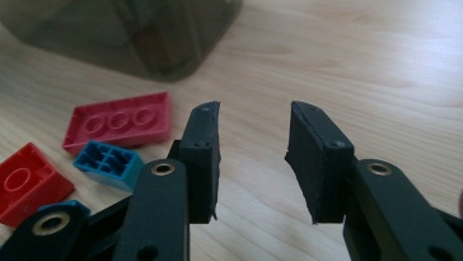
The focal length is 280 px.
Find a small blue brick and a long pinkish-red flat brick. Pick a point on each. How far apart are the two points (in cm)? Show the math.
Small blue brick: at (108, 163), depth: about 15.4 cm
Long pinkish-red flat brick: at (120, 120), depth: about 17.9 cm
Gap across the image: about 2.3 cm
Depth gap = 17.9 - 15.4 = 2.5 cm
Distance = sqrt(gap across the image^2 + depth gap^2) = sqrt(2.3^2 + 2.5^2) = 3.4 cm
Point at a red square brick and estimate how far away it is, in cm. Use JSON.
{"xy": [22, 183], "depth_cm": 15.7}
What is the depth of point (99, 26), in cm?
17.4
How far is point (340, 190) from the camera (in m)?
0.072
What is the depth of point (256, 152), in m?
0.159
